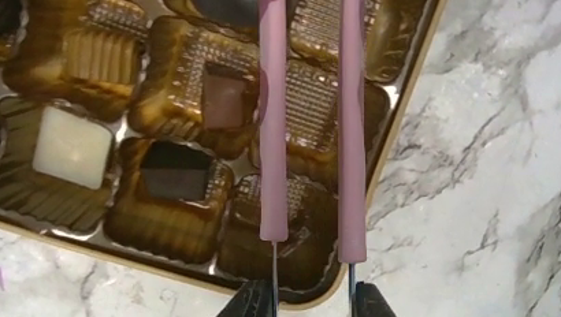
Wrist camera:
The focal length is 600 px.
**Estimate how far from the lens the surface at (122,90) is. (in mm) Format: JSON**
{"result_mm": 241}

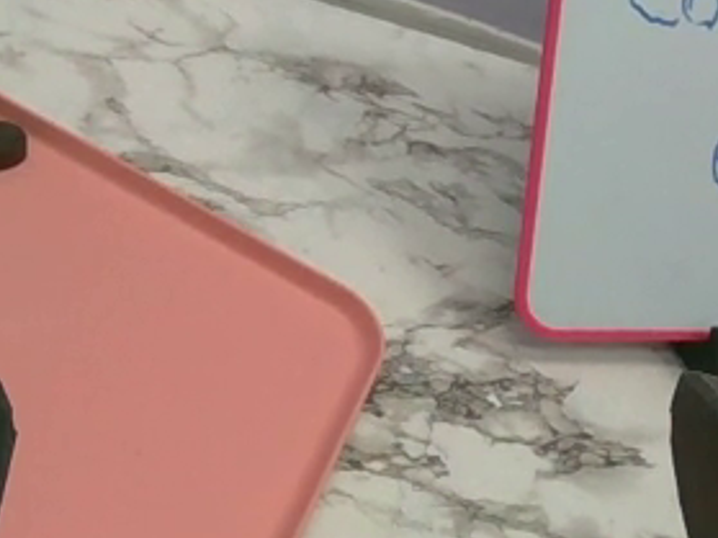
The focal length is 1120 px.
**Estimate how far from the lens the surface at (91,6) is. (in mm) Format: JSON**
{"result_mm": 655}

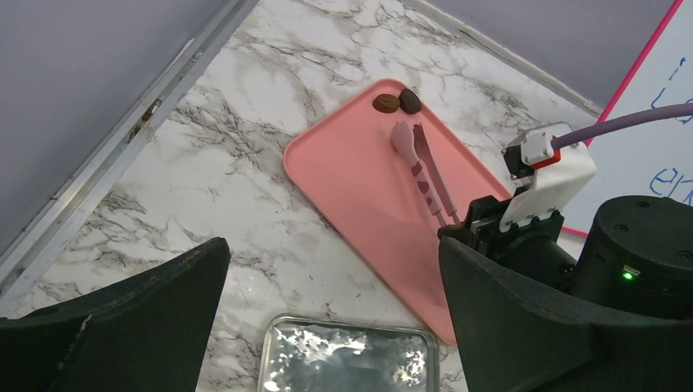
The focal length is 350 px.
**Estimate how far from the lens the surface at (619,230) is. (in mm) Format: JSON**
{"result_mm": 181}

